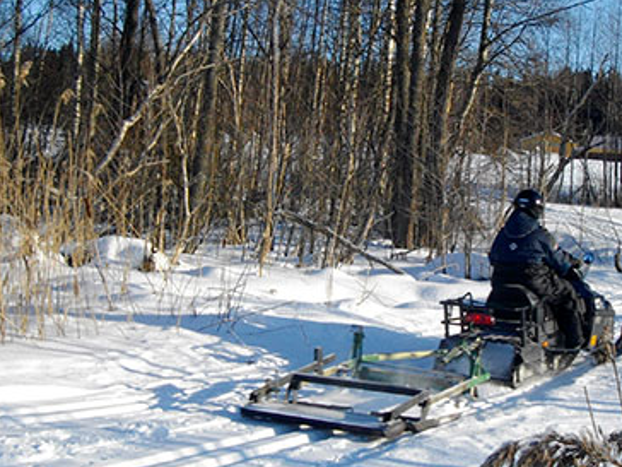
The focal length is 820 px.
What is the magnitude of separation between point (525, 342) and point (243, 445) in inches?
126

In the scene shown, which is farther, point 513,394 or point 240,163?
point 240,163

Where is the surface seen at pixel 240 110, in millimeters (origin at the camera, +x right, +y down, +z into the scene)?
(-1164, -2079, 14225)

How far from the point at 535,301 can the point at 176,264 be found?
462 centimetres

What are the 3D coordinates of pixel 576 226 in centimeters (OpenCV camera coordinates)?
(758, -20, 2278)

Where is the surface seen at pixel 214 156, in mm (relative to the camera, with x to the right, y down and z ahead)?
(-1446, -1173, 12896)

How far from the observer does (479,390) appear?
7.01 metres

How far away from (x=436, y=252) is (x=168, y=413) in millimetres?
10413

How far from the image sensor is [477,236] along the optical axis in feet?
54.4

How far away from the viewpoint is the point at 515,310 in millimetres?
7381

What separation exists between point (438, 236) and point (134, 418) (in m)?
10.8

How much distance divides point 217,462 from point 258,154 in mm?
10036

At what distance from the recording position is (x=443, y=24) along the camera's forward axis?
19.9 m

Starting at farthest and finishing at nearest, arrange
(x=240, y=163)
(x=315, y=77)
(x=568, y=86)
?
(x=568, y=86)
(x=315, y=77)
(x=240, y=163)

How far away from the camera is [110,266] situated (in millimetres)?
9766

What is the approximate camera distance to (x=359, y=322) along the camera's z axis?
9.45 meters

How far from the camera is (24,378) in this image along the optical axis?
616cm

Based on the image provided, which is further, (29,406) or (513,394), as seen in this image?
(513,394)

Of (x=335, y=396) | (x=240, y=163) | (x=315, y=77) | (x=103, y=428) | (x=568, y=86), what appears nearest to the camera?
(x=103, y=428)

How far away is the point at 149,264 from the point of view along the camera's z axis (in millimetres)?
10104

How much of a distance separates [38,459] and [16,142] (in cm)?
400

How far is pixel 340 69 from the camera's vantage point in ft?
59.5

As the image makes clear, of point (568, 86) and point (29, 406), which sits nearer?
point (29, 406)
